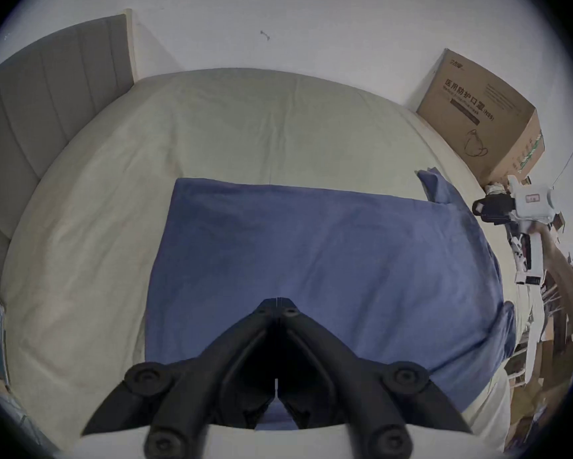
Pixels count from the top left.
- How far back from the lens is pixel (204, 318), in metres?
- approx. 0.146 metres
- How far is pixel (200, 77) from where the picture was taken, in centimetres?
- approx. 47.9 centimetres
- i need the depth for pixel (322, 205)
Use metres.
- approx. 0.241 metres
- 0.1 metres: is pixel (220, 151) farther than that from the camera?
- yes
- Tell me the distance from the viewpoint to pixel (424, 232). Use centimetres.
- approx. 25.9 centimetres
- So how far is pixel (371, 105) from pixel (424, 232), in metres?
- approx. 0.570 metres
